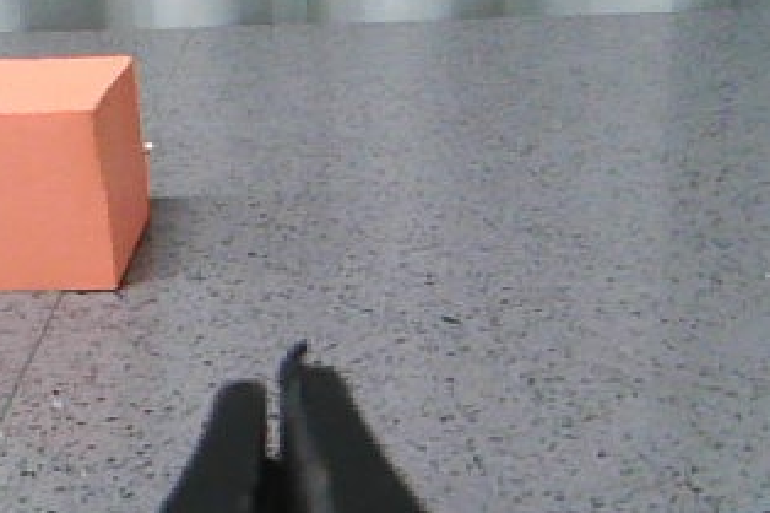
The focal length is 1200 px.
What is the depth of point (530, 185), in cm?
45.9
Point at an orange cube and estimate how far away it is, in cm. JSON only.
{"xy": [28, 173], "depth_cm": 38.2}
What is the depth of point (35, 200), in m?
0.385
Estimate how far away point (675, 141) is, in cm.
49.7
